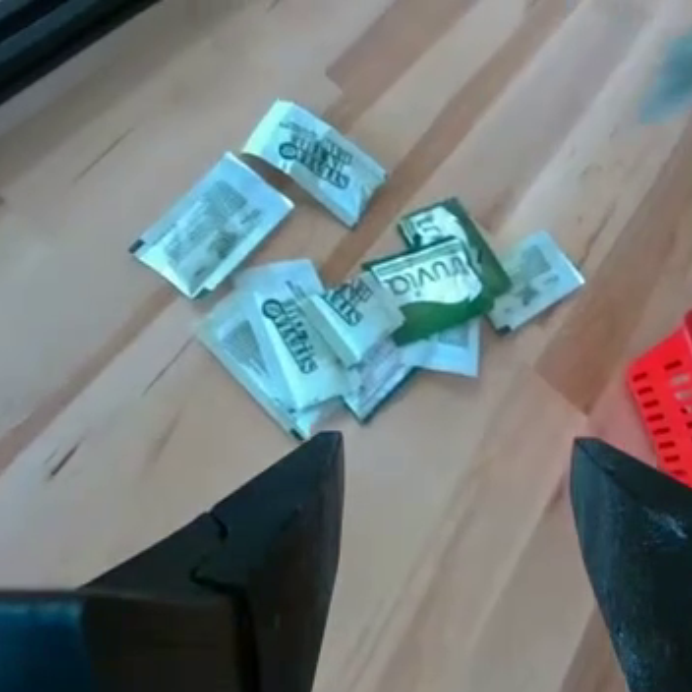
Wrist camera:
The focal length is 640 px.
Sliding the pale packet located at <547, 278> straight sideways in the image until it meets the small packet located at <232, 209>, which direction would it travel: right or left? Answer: left
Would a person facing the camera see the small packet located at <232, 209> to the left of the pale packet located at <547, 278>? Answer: no
